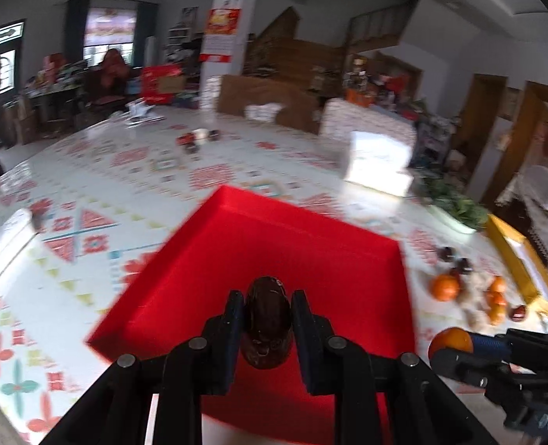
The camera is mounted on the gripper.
Input: Estimate the camera's range to point <64, 185>. Answer in a sentence.
Output: The camera depth at point <64, 185> is 0.284 m.
Input: How far off is point <312, 46> from whoever took this picture? Answer in a sentence.
Output: The depth of point <312, 46> is 3.372 m.
Input: Is point <174, 165> nearer than 0.72 m to the camera or not? Answer yes or no.
Output: yes
Input: Tell me: point <389, 234> or point <230, 246>, which is nearer the camera? Answer in a sentence.
Output: The nearer to the camera, of point <389, 234> and point <230, 246>, is point <230, 246>.
Input: What distance is there between point <138, 48> and point <174, 165>? Answer in a sentence.
Output: Going straight from point <138, 48> to point <174, 165> covers 6.599 m.
Input: Tell me how far into the scene point <138, 48> sits, measured from the camera. Answer in a sentence.
Output: From where the picture was taken, point <138, 48> is about 4.141 m away.
Input: Give the depth of point <285, 169> relative to the camera. Answer in a sentence.
Output: Looking through the camera, point <285, 169> is about 0.447 m away.
